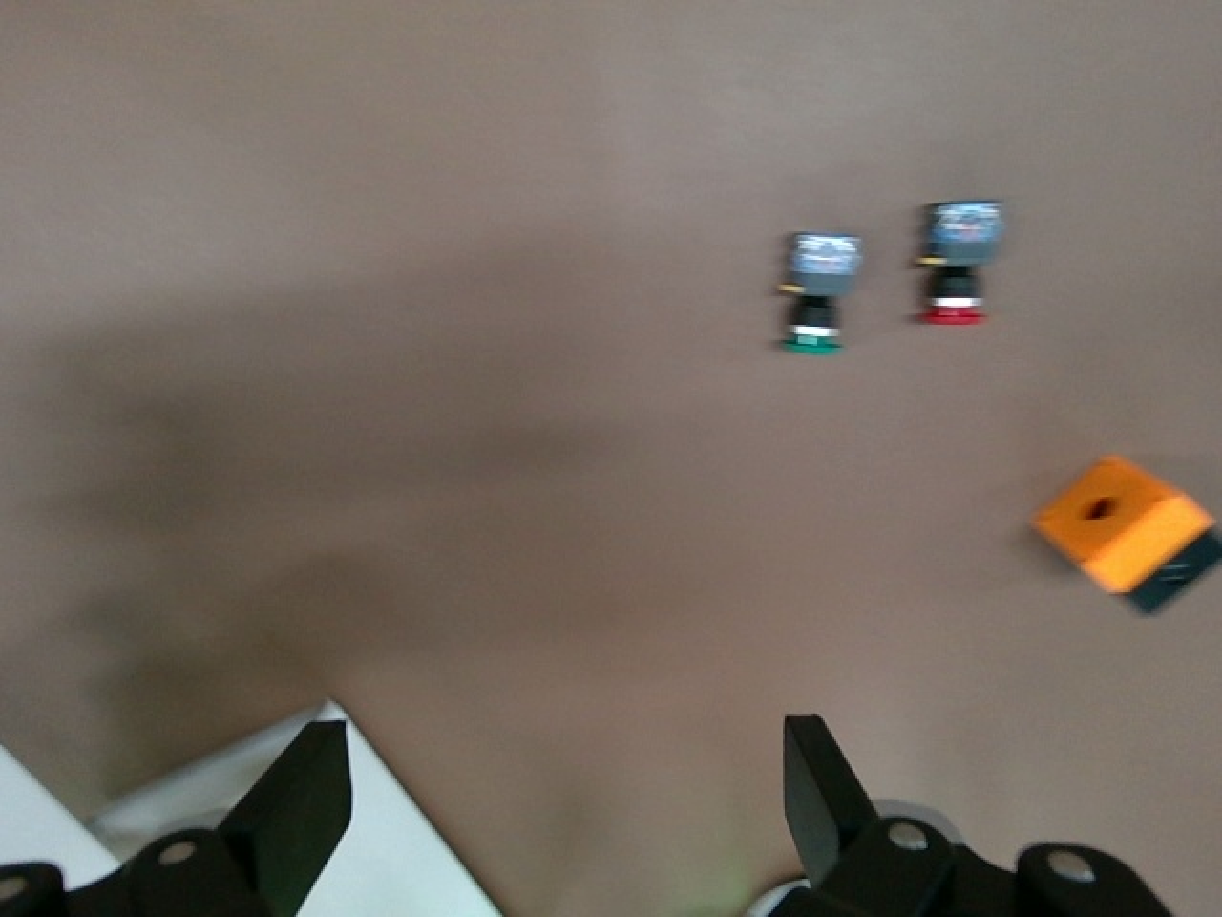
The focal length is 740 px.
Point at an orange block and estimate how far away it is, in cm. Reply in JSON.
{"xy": [1123, 528], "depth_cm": 48.6}
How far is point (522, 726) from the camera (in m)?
0.645
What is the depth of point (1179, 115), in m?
0.464
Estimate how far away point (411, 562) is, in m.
0.591
